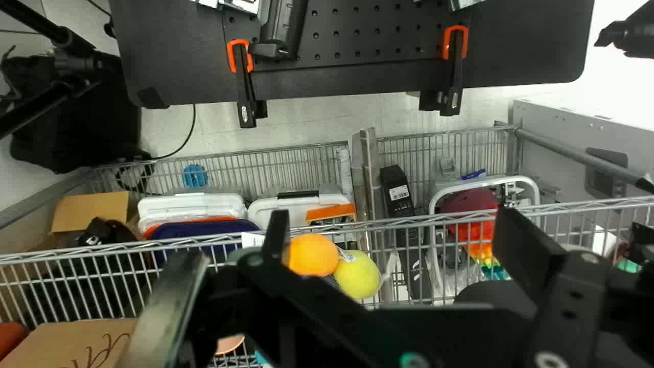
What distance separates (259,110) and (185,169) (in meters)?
0.817

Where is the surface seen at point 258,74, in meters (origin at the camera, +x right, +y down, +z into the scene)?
(-0.088, -0.143, 0.487)

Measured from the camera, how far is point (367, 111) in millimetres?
1236

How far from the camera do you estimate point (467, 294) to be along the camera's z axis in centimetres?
63.1

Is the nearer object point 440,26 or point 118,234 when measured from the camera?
point 440,26

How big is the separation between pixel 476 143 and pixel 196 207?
896 mm

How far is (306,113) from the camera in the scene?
1.239 metres

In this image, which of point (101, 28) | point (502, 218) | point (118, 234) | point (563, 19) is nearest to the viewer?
point (502, 218)

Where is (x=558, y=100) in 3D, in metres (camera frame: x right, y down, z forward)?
(0.686, -0.245, 1.104)

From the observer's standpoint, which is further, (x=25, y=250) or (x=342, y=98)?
(x=342, y=98)

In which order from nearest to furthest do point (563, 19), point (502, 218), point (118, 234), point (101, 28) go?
point (502, 218), point (563, 19), point (118, 234), point (101, 28)

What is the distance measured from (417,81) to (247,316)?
432 millimetres

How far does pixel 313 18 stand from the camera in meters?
0.464

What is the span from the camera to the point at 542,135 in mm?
1055

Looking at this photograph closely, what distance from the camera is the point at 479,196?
106.0cm

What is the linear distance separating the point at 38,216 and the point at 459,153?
122.2 cm

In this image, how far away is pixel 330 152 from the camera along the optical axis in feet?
4.081

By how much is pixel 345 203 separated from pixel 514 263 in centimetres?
90.4

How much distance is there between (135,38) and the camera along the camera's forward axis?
1.562ft

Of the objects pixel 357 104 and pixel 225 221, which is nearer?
pixel 225 221

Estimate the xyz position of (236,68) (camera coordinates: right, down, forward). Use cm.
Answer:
(-11.3, -14.6, 47.4)

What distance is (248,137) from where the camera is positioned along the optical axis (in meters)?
1.261

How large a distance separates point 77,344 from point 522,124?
1.227 meters
